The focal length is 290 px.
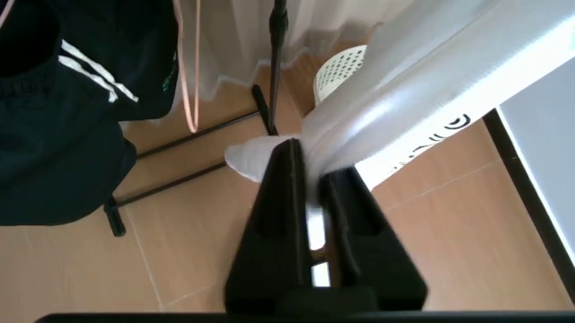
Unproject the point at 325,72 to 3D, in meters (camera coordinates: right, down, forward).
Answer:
(0.159, -0.345, 1.146)

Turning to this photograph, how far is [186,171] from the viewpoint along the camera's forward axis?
4.179 feet

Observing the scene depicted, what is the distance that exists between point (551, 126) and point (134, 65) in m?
1.444

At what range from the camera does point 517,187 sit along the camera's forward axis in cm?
136.4

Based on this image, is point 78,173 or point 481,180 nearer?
point 78,173

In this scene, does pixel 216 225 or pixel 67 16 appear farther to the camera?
pixel 216 225

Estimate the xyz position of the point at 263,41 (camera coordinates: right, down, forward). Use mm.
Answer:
(-84, -479, 1182)

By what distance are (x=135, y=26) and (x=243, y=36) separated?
54.0 cm

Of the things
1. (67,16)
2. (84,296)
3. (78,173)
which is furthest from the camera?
(84,296)

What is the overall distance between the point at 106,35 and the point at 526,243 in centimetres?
174.0

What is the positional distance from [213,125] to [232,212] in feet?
1.299

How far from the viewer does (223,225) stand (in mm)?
1273

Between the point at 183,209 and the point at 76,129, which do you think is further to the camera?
the point at 183,209

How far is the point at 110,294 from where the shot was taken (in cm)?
120.4

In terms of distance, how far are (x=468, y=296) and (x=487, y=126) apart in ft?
2.606

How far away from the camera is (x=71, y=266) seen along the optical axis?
3.974ft

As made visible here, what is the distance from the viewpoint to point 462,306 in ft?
4.208

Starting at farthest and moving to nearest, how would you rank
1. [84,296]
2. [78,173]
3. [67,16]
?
[84,296], [78,173], [67,16]

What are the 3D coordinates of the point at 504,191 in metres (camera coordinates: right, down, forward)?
(1.035, 0.145, 1.377)

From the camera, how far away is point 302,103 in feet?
4.518

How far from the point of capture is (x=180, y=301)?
1219 millimetres

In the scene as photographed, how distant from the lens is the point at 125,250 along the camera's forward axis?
4.054 feet

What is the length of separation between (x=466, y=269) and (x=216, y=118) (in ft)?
4.285
